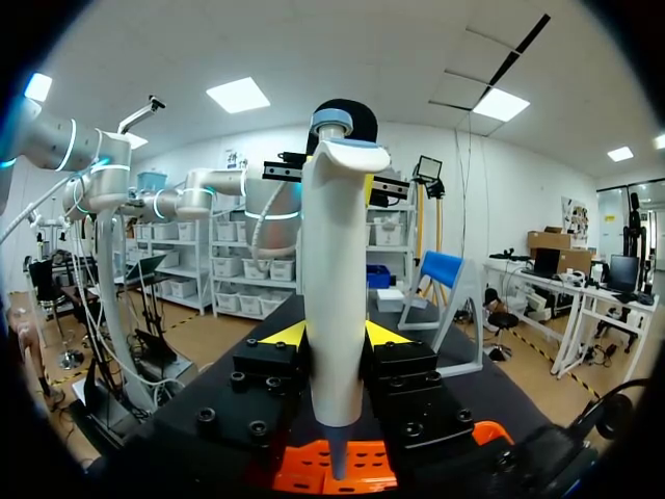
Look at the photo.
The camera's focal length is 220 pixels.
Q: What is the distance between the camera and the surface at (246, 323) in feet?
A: 7.6 feet.
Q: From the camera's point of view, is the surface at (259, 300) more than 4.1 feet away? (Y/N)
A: Y.
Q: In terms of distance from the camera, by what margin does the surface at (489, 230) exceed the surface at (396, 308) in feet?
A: 5.6 feet.
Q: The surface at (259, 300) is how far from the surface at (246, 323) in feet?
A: 1.2 feet.
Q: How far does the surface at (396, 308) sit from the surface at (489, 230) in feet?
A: 8.5 feet.
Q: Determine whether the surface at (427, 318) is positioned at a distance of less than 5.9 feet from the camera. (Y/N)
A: Y.
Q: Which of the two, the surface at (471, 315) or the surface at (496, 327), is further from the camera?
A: The surface at (471, 315).
